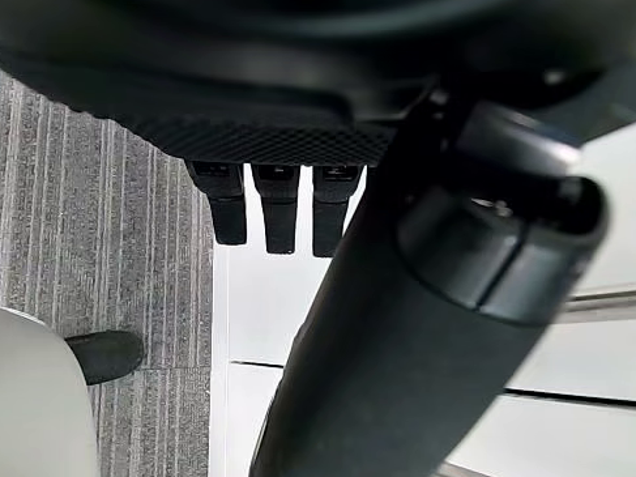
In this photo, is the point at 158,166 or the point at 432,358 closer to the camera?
the point at 432,358

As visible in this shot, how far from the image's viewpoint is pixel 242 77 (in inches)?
1.88

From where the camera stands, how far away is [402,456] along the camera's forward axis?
2.15 inches

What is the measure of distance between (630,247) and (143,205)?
60.9 cm

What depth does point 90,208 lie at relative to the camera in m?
0.577

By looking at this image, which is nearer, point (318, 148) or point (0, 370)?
point (318, 148)

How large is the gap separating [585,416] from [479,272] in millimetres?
137

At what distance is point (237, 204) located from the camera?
0.139 m

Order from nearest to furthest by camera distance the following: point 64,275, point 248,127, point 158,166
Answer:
point 248,127
point 64,275
point 158,166

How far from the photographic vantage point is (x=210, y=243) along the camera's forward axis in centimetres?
64.5

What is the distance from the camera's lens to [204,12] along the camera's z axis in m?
0.041

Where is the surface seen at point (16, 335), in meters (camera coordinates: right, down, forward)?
(-0.138, 0.044, 0.172)

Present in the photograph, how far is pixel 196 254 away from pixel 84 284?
165 millimetres

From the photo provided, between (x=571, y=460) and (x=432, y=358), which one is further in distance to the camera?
(x=571, y=460)

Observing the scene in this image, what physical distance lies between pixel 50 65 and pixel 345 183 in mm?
82

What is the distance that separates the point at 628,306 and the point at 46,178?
66.3 cm

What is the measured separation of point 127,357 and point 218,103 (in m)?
0.577

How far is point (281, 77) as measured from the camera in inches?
1.88

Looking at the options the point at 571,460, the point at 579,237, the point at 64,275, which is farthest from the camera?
the point at 64,275

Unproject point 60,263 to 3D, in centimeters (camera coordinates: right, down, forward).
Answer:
(-36.1, 3.5, 54.1)

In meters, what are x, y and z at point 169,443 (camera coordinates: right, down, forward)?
(-0.220, 0.303, 0.544)

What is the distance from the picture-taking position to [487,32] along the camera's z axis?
0.043 meters

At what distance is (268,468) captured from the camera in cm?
6.4
